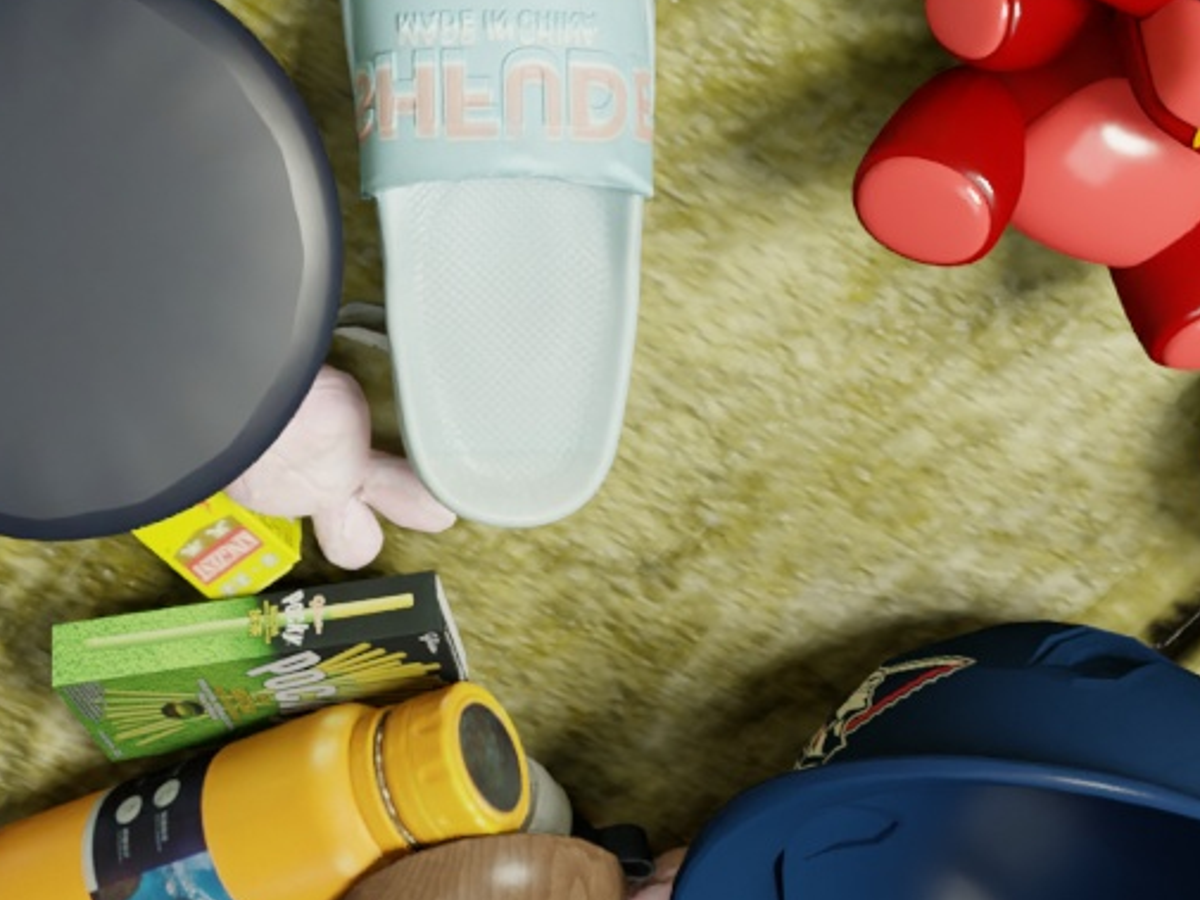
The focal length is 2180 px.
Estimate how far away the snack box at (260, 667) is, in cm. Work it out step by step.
Endpoints: (62, 698), (459, 635)
Real size ≈ 15.7 cm
Apparent size = sqrt((459 - 62)^2 + (698 - 635)^2) = 402 px
Distance = focal length * real size / apparent size = 2180 * 15.7 / 402 = 85.1 cm
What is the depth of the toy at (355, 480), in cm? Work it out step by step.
Endpoints: (301, 405), (451, 526)
Real size ≈ 7.2 cm
Apparent size = sqrt((451 - 301)^2 + (526 - 405)^2) = 193 px
Distance = focal length * real size / apparent size = 2180 * 7.2 / 193 = 81.3 cm
